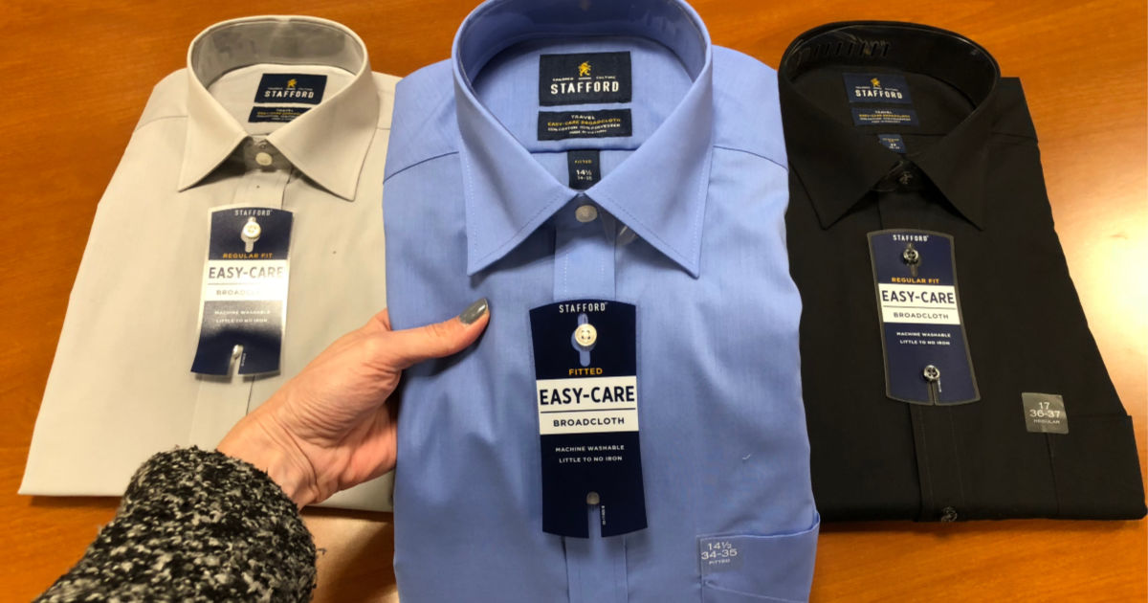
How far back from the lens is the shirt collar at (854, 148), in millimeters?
550 millimeters
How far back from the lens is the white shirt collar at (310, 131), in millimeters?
548 millimeters
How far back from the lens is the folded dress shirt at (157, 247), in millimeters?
553 millimeters
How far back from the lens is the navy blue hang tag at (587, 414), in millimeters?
418 millimeters
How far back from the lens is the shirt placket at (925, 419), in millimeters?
519 millimeters
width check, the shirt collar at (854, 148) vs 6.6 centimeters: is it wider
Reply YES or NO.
YES
